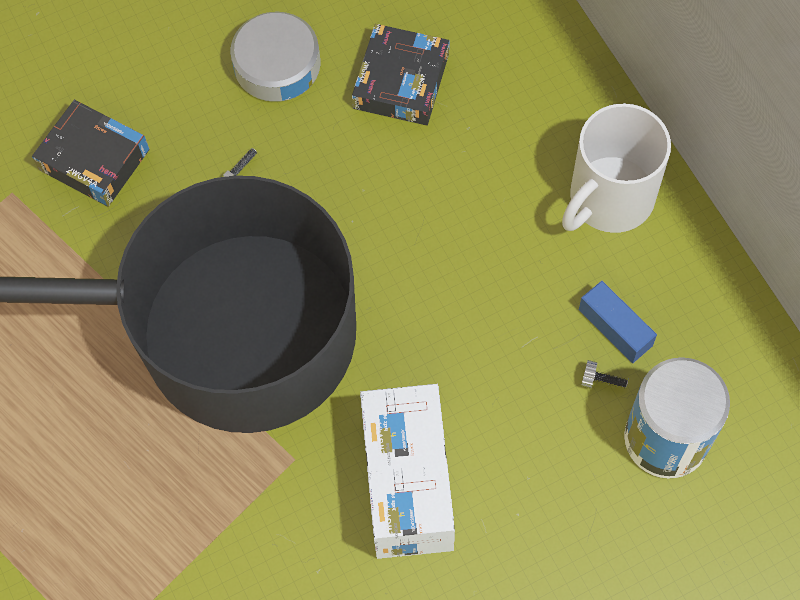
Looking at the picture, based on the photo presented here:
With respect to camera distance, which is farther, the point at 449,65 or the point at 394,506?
the point at 449,65

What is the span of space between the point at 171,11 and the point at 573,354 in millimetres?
534

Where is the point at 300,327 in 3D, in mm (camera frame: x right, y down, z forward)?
(-90, 25, 1381)

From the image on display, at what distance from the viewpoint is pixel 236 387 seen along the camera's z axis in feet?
4.462

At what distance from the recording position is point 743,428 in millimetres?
1341

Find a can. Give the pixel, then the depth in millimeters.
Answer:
[676, 417], 1231 millimeters

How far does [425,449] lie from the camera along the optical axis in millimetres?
1263

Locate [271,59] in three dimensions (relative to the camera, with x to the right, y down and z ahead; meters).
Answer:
(-0.123, -0.230, 1.456)

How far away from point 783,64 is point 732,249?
0.271m

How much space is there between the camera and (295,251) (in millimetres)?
1410

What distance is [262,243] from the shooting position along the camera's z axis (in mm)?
1414

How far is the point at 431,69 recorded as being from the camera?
1.457m

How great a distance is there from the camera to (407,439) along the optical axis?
1266mm

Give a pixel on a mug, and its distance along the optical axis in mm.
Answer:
(618, 156), 1440 mm

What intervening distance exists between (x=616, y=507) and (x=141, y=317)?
45.2 centimetres

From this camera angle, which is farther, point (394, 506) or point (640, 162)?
point (640, 162)

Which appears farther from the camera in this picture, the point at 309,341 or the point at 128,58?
the point at 128,58

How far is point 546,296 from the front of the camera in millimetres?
1393

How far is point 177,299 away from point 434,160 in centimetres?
27.7
